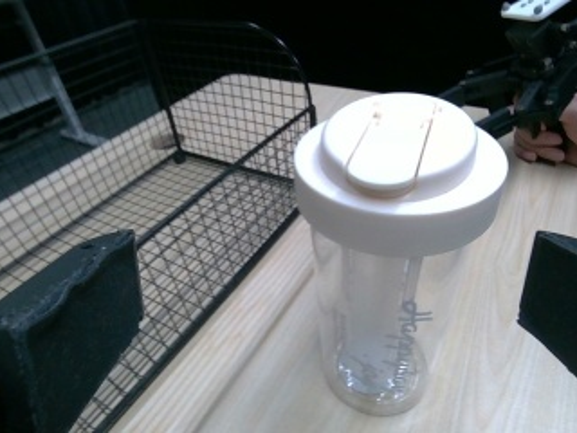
How far would I have to move to get from the spot at pixel (348, 114) to the spot at pixel (271, 383) in a straight line, in inches? Round it. Approximately 7 inches.
What's the depth to the spot at pixel (271, 383), in inches? Round it. I'd estimate 10 inches.
Find the distance between the spot at pixel (348, 114) and the camera. (Unit: inches) Round it. Estimated at 6 inches.
What depth does the camera see the spot at pixel (262, 322) at, in inches? Round it. Maybe 12 inches.
Which is further off, the spot at pixel (291, 331) or the spot at pixel (440, 332)? The spot at pixel (291, 331) is farther.
what's the real distance the spot at pixel (291, 331) to the spot at pixel (262, 322)
(Unit: inches) Round it. Roughly 1 inch.
How far into the scene is the spot at pixel (123, 217), counting from the camera, in inches? Round it. I'd estimate 17 inches.
In this picture, how far from the camera is the spot at pixel (417, 152), in inches? Round it. The depth is 5 inches.
